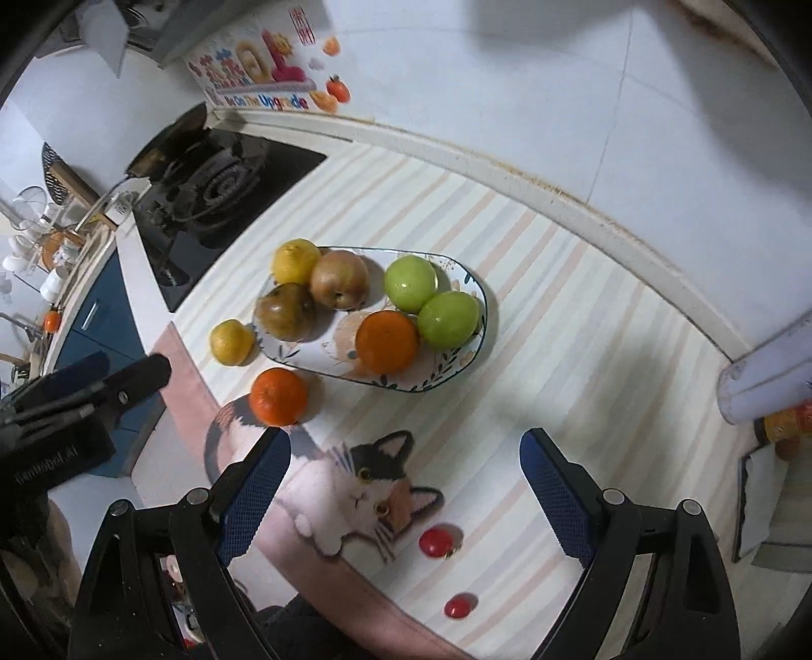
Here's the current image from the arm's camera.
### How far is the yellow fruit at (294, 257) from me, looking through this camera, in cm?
The distance between the lens and the yellow fruit at (294, 257) is 32.5 centimeters.

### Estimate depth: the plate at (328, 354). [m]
Seen from the camera, the plate at (328, 354) lies at a depth of 0.347 meters.

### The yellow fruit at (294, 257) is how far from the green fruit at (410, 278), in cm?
The 3D distance between the green fruit at (410, 278) and the yellow fruit at (294, 257) comes to 13.3 centimeters.

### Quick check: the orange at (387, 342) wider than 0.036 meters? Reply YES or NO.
YES

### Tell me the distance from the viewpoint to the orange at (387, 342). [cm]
The orange at (387, 342) lies at roughly 28.9 centimeters from the camera.

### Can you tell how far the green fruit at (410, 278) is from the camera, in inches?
The distance from the camera to the green fruit at (410, 278) is 12.0 inches.

